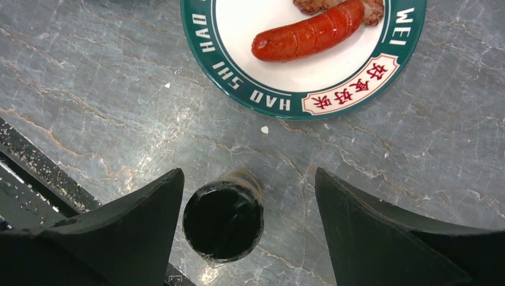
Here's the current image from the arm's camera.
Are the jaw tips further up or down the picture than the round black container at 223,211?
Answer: The jaw tips are further up in the picture.
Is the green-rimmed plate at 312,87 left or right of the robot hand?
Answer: Easy: right.
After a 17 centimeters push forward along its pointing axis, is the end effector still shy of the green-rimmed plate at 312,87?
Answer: nope
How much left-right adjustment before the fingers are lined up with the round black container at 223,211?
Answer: Roughly 1.2 centimeters to the left for the round black container at 223,211.
